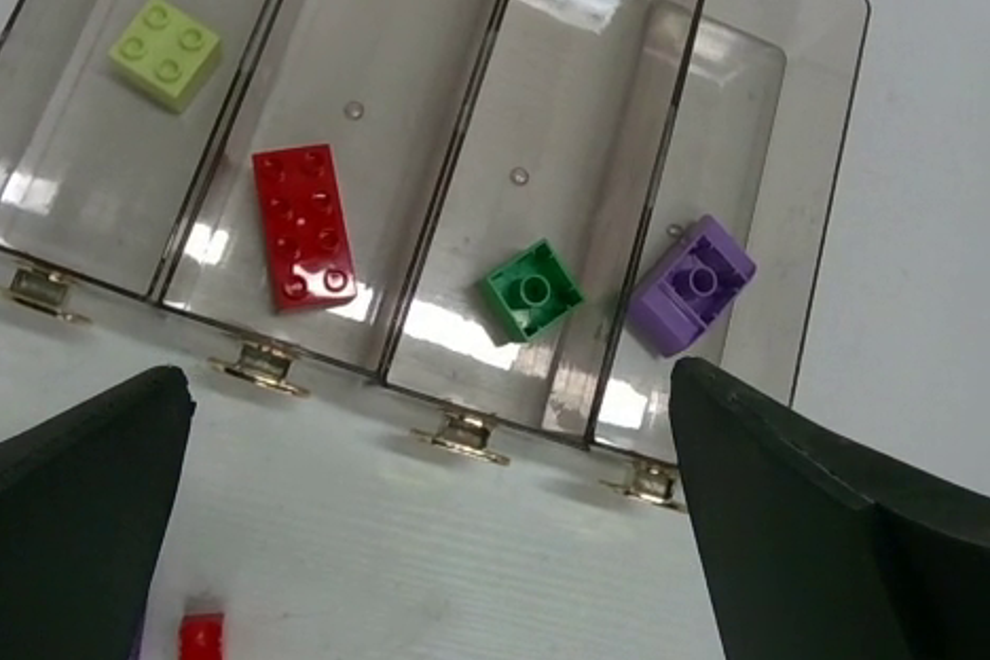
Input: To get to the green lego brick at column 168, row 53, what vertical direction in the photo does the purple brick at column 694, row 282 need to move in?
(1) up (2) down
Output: 1
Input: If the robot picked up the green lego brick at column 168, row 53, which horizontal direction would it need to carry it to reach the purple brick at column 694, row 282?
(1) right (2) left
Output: 1
